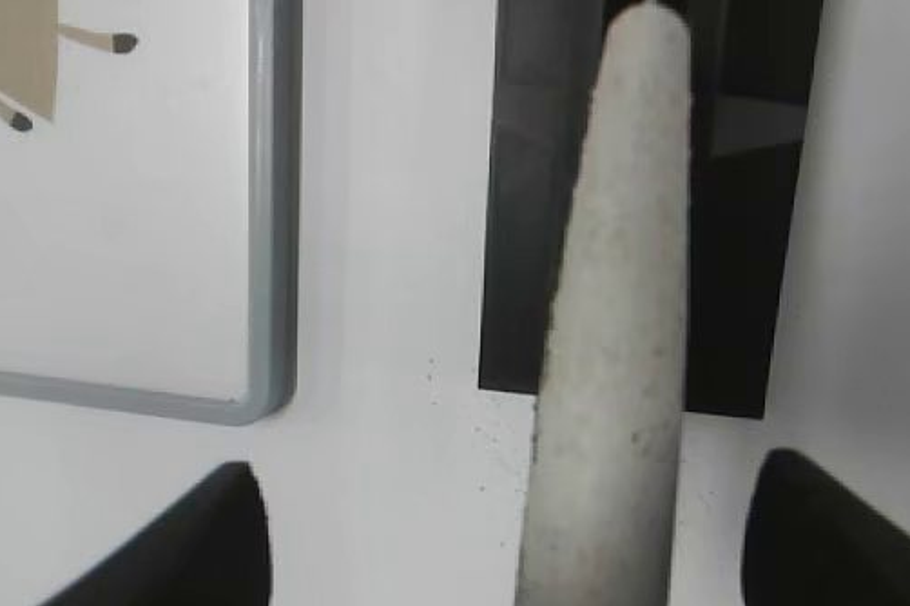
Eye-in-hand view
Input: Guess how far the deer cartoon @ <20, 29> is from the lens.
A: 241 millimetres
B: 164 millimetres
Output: A
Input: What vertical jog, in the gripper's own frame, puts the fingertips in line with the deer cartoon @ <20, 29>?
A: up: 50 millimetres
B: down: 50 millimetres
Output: A
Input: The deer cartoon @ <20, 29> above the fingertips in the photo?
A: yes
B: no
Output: A
